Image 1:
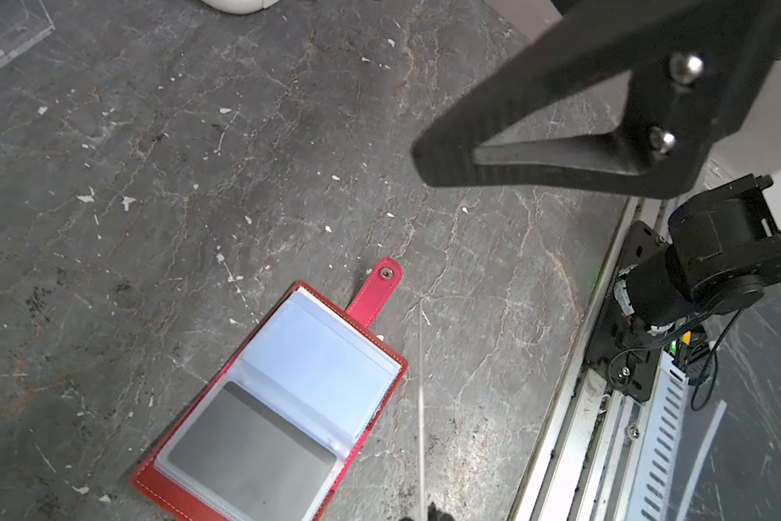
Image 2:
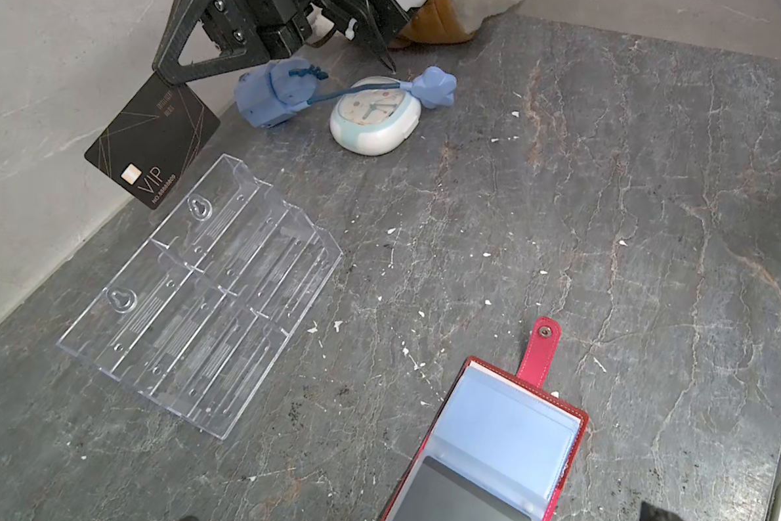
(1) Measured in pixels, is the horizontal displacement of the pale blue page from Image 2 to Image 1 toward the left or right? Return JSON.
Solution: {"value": "left"}
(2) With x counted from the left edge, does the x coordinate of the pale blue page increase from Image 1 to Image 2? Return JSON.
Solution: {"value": "yes"}
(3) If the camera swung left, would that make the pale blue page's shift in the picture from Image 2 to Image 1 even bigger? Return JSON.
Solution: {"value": "no"}
